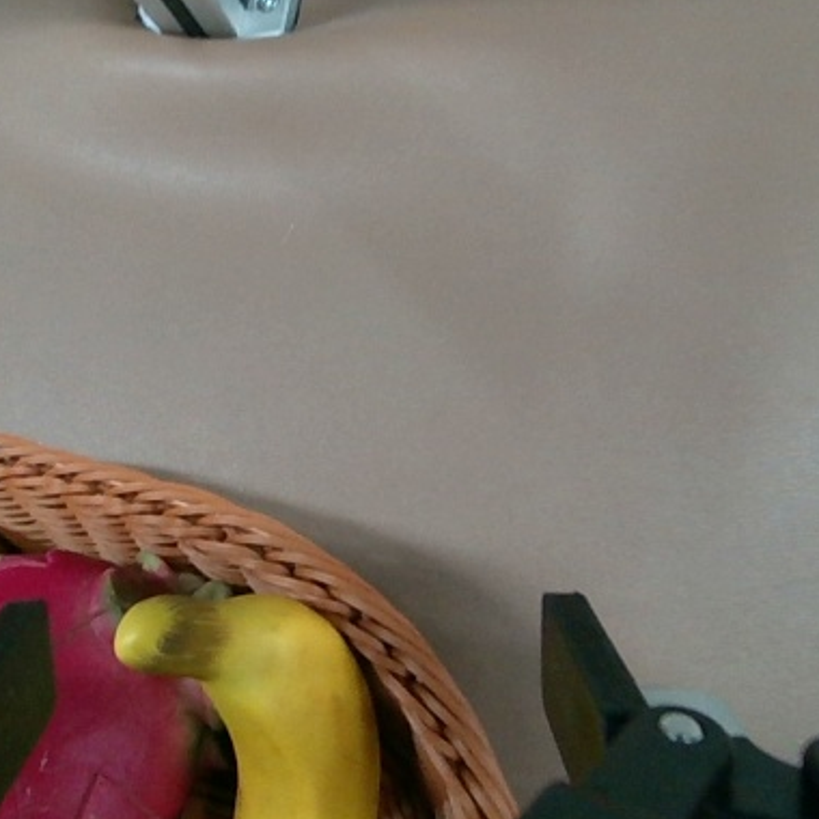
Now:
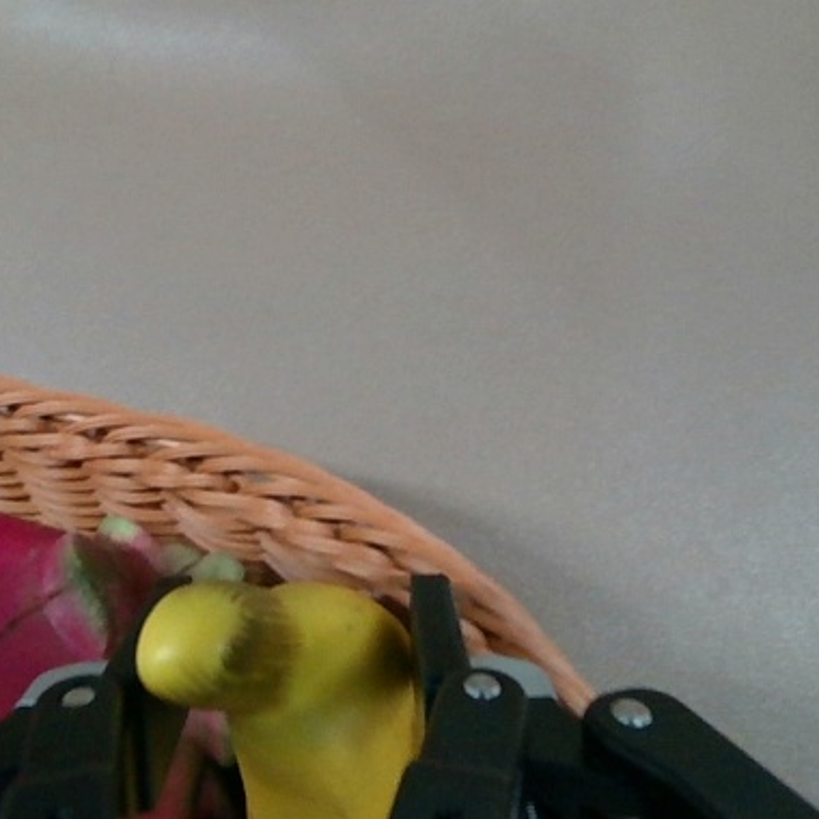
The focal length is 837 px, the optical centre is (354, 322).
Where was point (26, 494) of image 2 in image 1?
[85, 532]
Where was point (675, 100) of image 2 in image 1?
[592, 218]
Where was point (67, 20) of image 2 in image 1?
[118, 142]
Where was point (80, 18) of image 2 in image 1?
[128, 141]
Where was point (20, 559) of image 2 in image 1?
[76, 588]
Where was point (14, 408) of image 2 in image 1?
[73, 475]
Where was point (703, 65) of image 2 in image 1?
[617, 188]
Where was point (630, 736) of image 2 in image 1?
on the gripper
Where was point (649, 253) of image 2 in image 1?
[564, 347]
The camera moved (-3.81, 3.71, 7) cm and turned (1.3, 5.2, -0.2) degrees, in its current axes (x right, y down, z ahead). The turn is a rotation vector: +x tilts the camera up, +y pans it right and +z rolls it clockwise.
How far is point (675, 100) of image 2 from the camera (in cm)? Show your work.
In image 1: (592, 218)
Lens distortion: small
With the camera's turn undone = (592, 218) rotated by (-1.3, -5.2, 0.2) degrees = (512, 240)
Shift in x = 512 − 675 = -163 px
Pixels from centre = 512 − 354 = 158 px
Depth = (focal length × move right − pixels from centre × move ahead) ÷ shift = (837 × (-3.81) − 158 × 7) ÷ (-163) = (-3188.97 − 1106) ÷ (-163) = -4294.97 ÷ (-163) = 26.3 cm
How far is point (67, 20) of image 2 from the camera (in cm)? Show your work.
In image 1: (118, 142)
Lens distortion: small
With the camera's turn undone = (118, 142) rotated by (-1.3, -5.2, 0.2) degrees = (36, 156)
Shift in y = 156 − 20 = 136 px
Pixels from centre = 156 − 322 = -166 px
Depth = (focal length × move down − pixels from centre × move ahead) ÷ shift = (837 × 3.71 − (-166) × 7) ÷ 136 = (3105.27 − (-1162)) ÷ 136 = 4267.27 ÷ 136 = 31.4 cm
